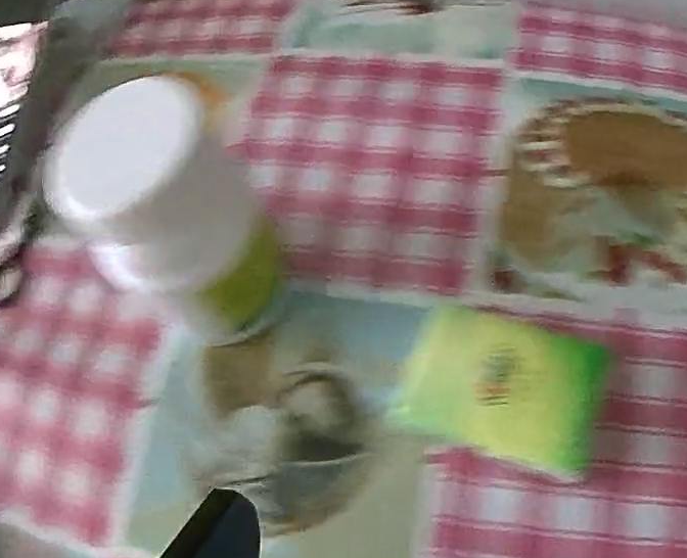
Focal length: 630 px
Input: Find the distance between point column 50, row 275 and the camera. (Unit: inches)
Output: 11.3 in.
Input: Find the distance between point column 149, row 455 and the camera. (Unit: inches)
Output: 9.3 in.
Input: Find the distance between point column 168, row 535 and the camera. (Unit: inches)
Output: 8.7 in.
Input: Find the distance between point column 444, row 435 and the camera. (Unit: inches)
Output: 7.8 in.
